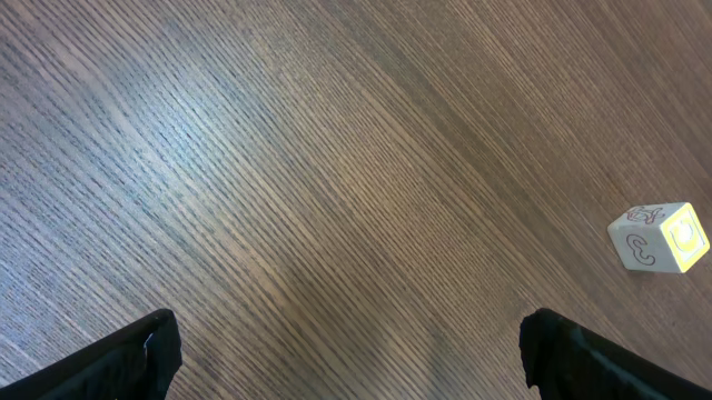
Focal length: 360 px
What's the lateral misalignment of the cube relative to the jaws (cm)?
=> right 16.7 cm
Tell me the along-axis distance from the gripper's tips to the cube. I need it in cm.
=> around 9.5 cm
